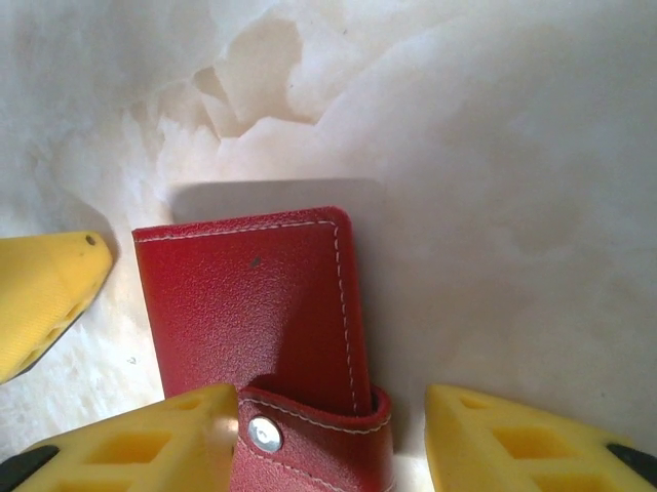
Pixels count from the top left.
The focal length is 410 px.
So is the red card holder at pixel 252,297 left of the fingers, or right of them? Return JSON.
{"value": "left"}
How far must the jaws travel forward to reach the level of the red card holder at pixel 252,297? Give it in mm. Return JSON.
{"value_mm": 15}
